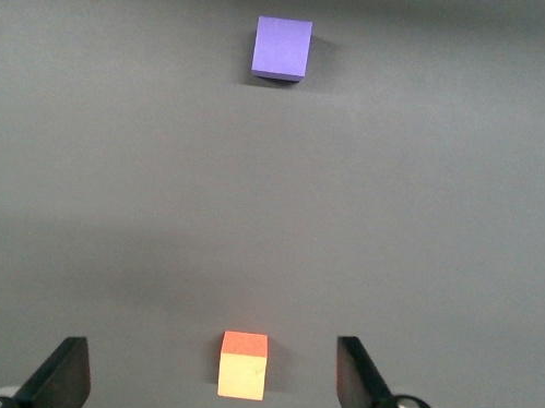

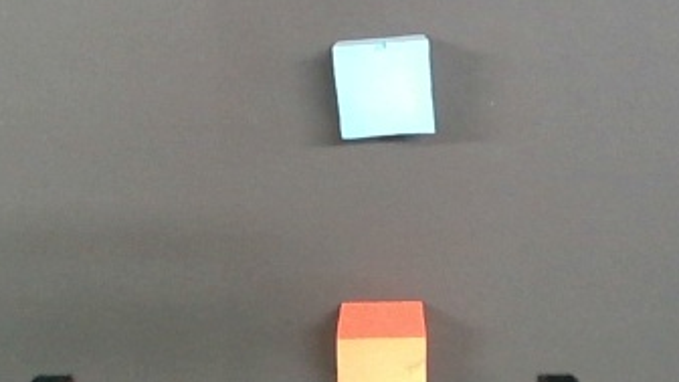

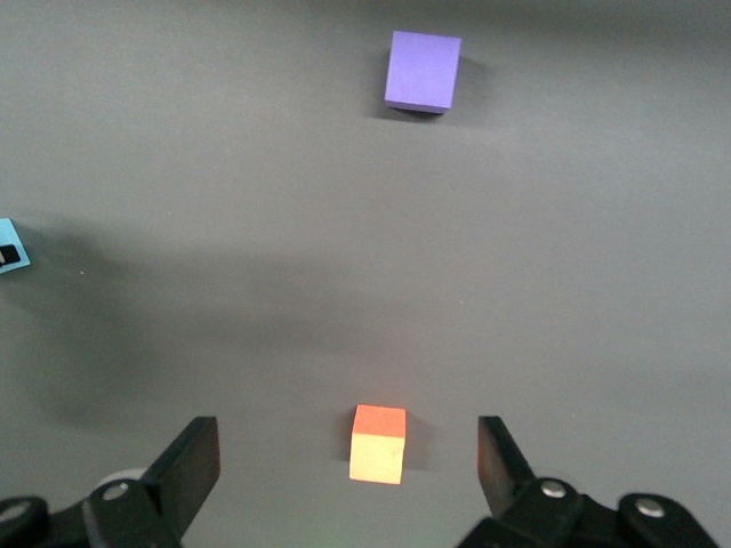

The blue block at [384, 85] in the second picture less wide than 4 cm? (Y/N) N.
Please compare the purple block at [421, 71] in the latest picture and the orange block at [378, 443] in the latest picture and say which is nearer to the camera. Of the purple block at [421, 71] in the latest picture and the orange block at [378, 443] in the latest picture, the camera is closer to the purple block.
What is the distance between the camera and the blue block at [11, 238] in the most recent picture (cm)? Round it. The range from the camera to the blue block at [11, 238] in the most recent picture is 53 cm.
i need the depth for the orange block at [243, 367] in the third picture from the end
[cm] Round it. The picture puts the orange block at [243, 367] in the third picture from the end at a depth of 55 cm.
